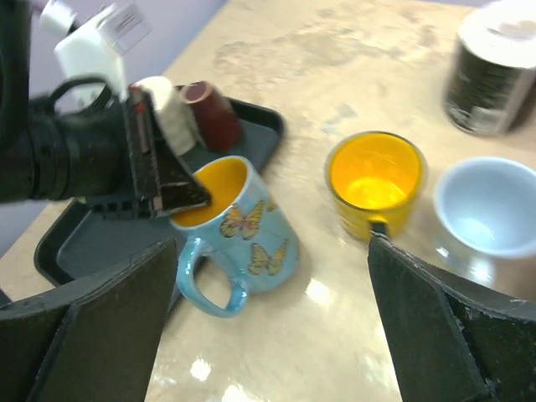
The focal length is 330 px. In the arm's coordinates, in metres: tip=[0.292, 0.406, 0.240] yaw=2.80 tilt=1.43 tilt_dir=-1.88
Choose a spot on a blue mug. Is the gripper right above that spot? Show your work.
Blue mug: pixel (243, 232)
Spot straight below the gripper: (330, 333)
Offset right in the picture ≈ -0.051 m
Offset up in the picture ≈ 0.059 m
Picture right, in the arm's axes = (cos(yaw), sin(yaw)) = (cos(2.80), sin(2.80)) = (-0.942, 0.335)
Picture up, in the arm's axes = (-sin(yaw), cos(yaw)) = (-0.335, -0.942)
Move = offset right · picture right + offset up · picture up = -0.051 · (-0.942, 0.335) + 0.059 · (-0.335, -0.942) = (0.028, -0.073) m
Goal = tip + move = (0.292, 0.406) + (0.028, -0.073) = (0.320, 0.333) m
Length of the move = √(0.028² + (-0.073)²) = 0.078 m
Lined up (within 0.02 m)? 0.078 ≥ 0.02, so no
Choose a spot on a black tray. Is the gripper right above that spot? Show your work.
Black tray: pixel (85, 243)
Spot straight below the gripper: (330, 333)
Offset right in the picture ≈ -0.331 m
Offset up in the picture ≈ 0.133 m
Picture right, in the arm's axes = (cos(yaw), sin(yaw)) = (cos(2.80), sin(2.80)) = (-0.942, 0.335)
Picture up, in the arm's axes = (-sin(yaw), cos(yaw)) = (-0.335, -0.942)
Move = offset right · picture right + offset up · picture up = -0.331 · (-0.942, 0.335) + 0.133 · (-0.335, -0.942) = (0.267, -0.236) m
Goal = tip + move = (0.292, 0.406) + (0.267, -0.236) = (0.559, 0.170) m
Length of the move = √(0.267² + (-0.236)²) = 0.356 m
Lined up (within 0.02 m)? 0.356 ≥ 0.02, so no
